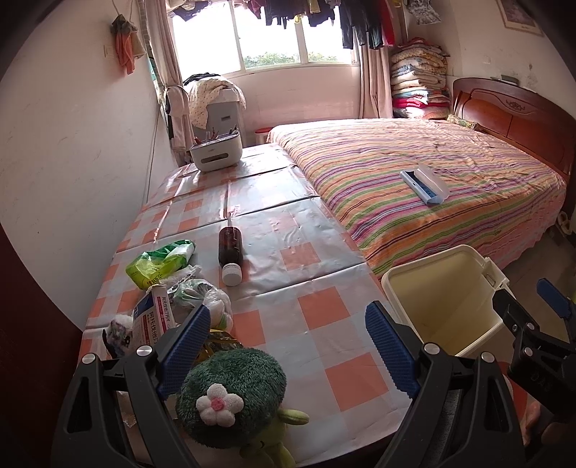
1. In this photo, does the cream bin at (x=446, y=306) lie less than 77cm from the point the shot was taken from? Answer yes or no.
Yes
2. The surface at (x=203, y=319) is how far from the cream bin at (x=446, y=306)? A rough figure will do.
About 46cm
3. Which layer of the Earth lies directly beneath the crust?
The mantle
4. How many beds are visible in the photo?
One bed
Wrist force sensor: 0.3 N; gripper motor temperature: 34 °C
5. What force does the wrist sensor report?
0.3 N
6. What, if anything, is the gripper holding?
It is holding nothing.
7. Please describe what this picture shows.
A bedroom is shown with a checkered table bearing a dark bottle, packages and a green knitted item with a pink flower, beside a cream bin and a bed with a striped cover, while black gripper parts appear in the foreground.
8. What's the depth to the checkered table at (x=310, y=288)? A rough figure will do.
About 31cm
